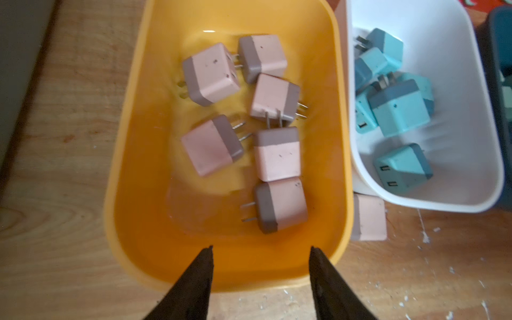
* **the yellow bin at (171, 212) L-R distance from jaws:** left: 81 mm
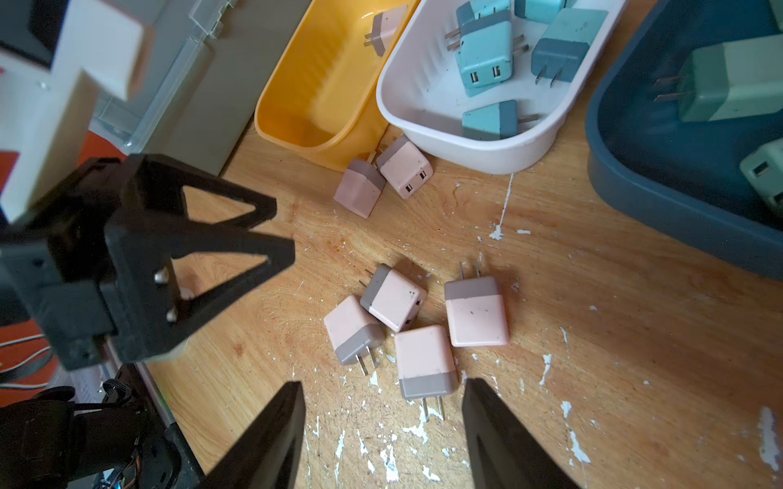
* **the pink plug at (425, 360) L-R distance from jaws:** right: 31 mm
